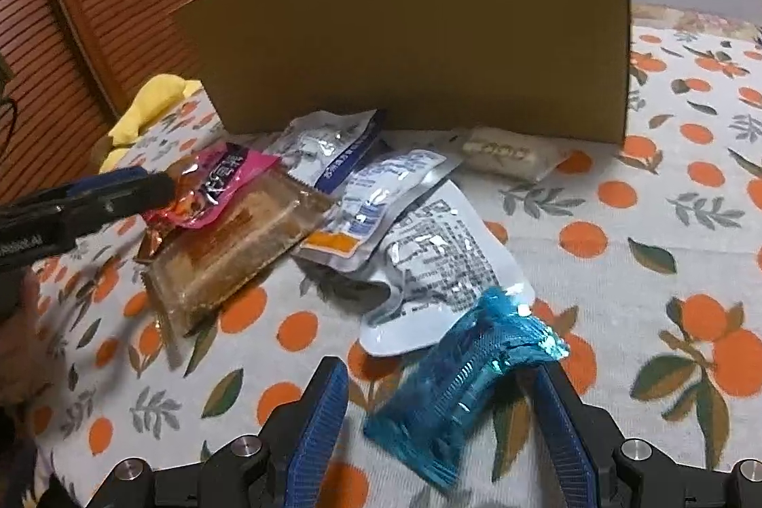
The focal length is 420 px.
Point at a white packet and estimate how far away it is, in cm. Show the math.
Position in the image: (437, 257)
Edge pixels: (360, 341), (494, 237)
Span in pixels = √((494 − 360)² + (341 − 237)²) = 170 px
Physical span ≈ 6.3 cm
Depth = focal length × physical span / span in pixels = 420 × 6.3 / 170 = 15.6 cm
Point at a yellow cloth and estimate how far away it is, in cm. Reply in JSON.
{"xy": [162, 91], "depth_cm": 58.8}
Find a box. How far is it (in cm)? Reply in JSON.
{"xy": [494, 14], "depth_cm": 16.7}
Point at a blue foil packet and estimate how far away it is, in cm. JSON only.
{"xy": [430, 416], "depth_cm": 11.4}
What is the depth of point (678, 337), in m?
0.125
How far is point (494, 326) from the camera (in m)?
0.124
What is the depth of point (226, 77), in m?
0.256
